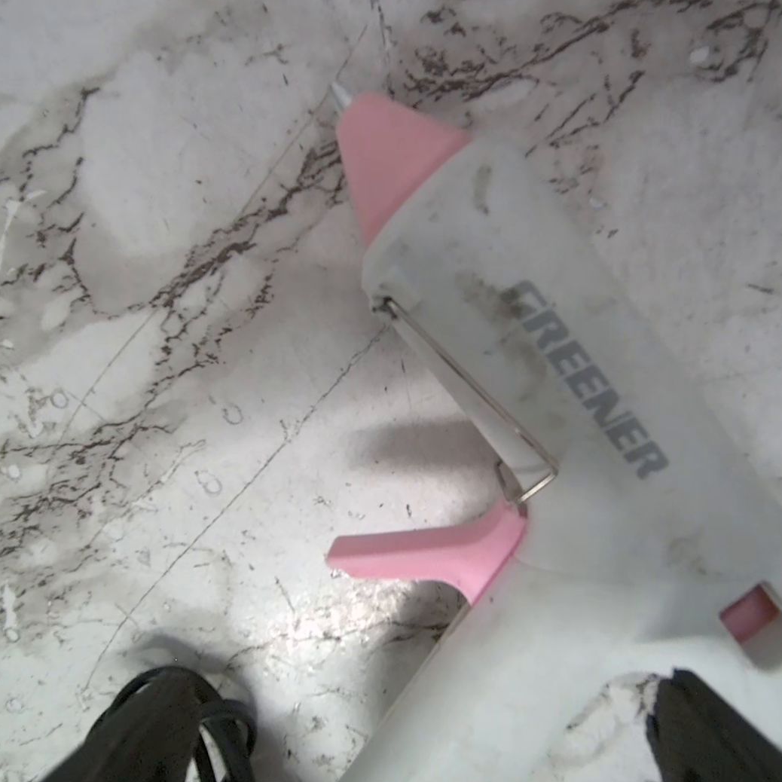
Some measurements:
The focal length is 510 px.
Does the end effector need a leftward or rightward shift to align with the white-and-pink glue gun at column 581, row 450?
right
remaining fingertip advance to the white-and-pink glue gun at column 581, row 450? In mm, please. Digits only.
24
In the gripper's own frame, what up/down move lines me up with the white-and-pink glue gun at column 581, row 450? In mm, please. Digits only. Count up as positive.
39
